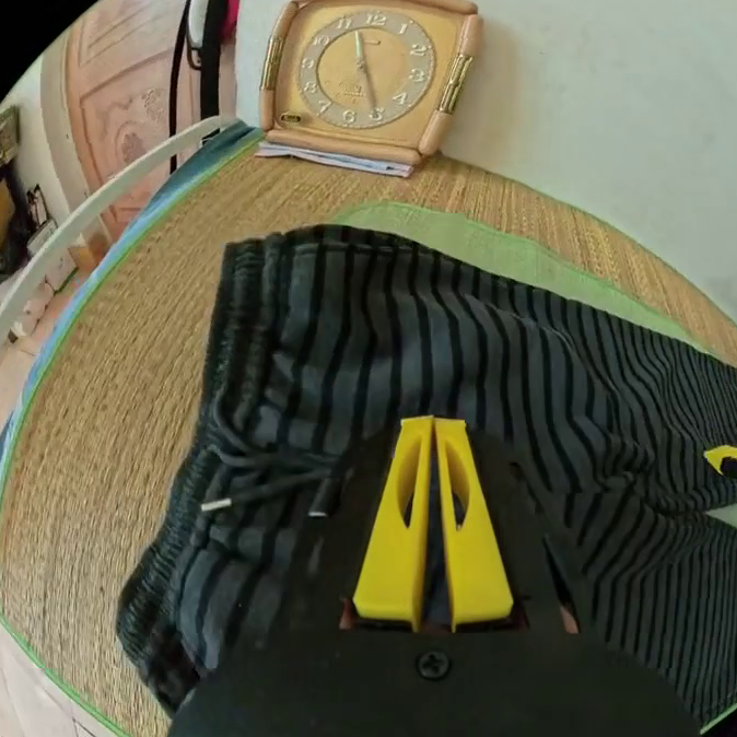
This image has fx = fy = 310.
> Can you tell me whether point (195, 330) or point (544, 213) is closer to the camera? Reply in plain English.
Depth-wise, of point (195, 330) and point (544, 213), the nearer is point (195, 330).
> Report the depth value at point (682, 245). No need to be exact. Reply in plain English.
The distance between the camera and point (682, 245) comes out to 59 cm.
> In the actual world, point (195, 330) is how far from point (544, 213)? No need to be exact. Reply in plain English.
In the real scene, point (195, 330) and point (544, 213) are separated by 77 cm, point to point.
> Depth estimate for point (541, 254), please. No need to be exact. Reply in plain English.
Point (541, 254) lies at roughly 54 cm from the camera.
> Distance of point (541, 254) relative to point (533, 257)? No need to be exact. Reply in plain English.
Straight-line distance, point (533, 257) to point (541, 254): 3 cm.
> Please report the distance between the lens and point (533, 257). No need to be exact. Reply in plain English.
From where the picture was taken, point (533, 257) is about 53 cm away.
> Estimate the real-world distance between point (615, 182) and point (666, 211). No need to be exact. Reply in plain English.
The vector from point (615, 182) to point (666, 211) has a length of 19 cm.
